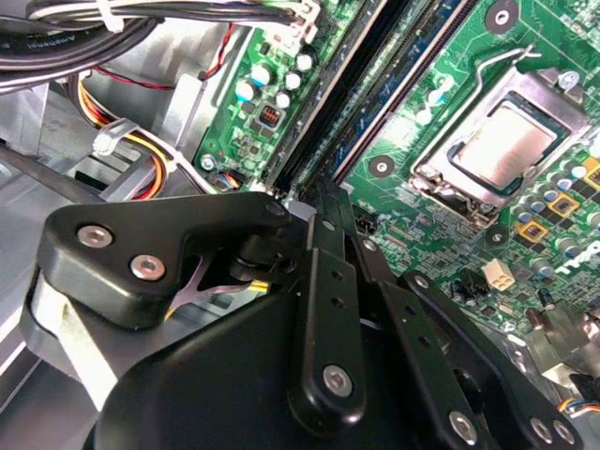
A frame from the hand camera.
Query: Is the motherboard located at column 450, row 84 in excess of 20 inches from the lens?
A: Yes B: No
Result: B
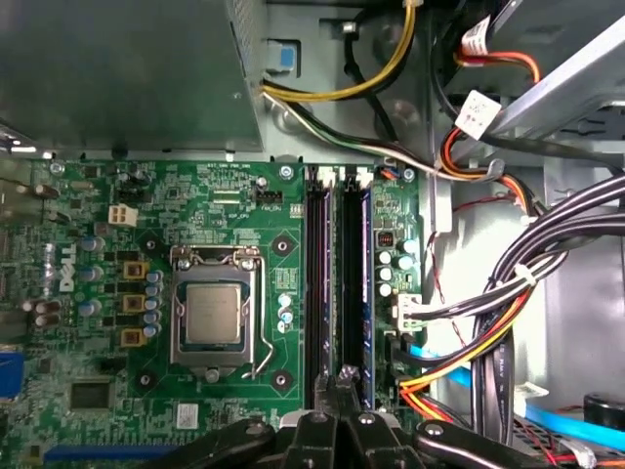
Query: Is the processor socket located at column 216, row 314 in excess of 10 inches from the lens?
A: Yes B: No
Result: B
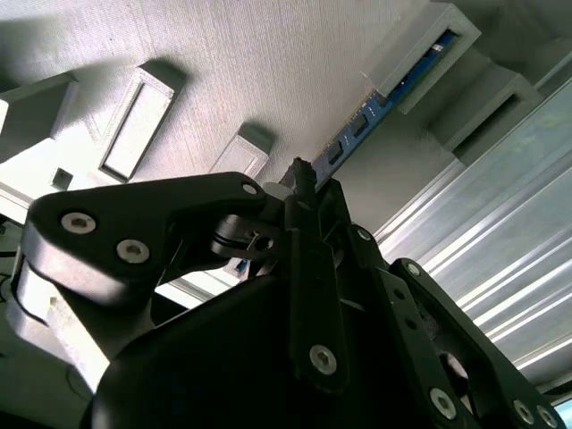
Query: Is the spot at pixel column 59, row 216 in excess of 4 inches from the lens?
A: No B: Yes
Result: A
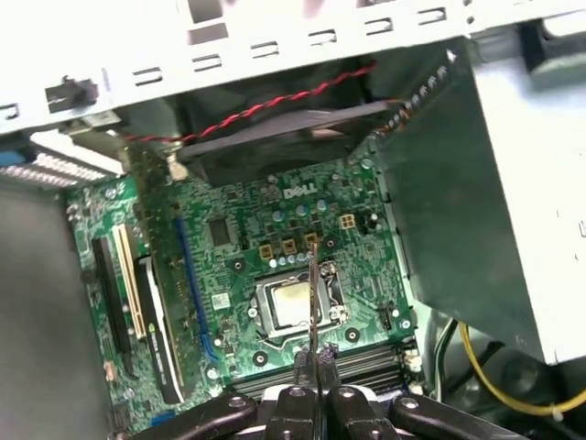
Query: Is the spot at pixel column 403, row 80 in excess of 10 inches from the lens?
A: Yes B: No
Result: B
